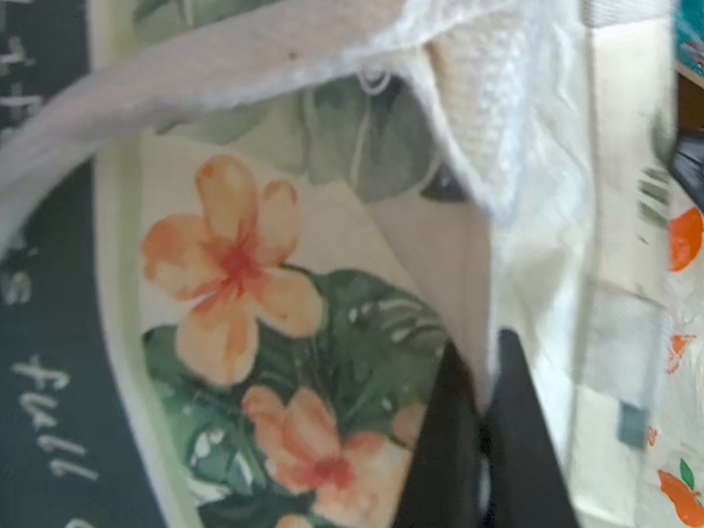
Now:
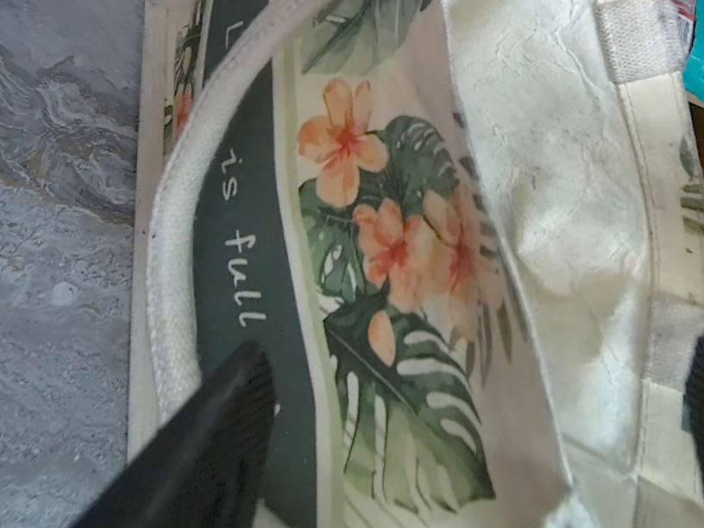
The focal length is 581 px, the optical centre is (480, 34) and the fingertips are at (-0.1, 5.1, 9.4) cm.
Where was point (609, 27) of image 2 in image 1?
out of view
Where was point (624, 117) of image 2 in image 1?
[589, 72]
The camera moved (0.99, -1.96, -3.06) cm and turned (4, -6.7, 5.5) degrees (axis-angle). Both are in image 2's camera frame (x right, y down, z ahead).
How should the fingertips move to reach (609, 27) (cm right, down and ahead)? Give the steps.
In image 1: out of view, so can't triangulate
Depth by eye ≈ 23.5 cm
Right of the camera = (x - centre x) × depth / focal length = (609 - 480) × 23.5 / 581 = 5.2 cm
Down from the camera = (y - centre y) × depth / focal length = (27 - 34) × 23.5 / 581 = -0.3 cm
From the fingertips = (right, down, depth) - fingertips = (5.2, -0.3, 23.5) - (-0.1, 5.1, 9.4) = (5.3, -5.4, 14.1) cm
Between the fingers? no
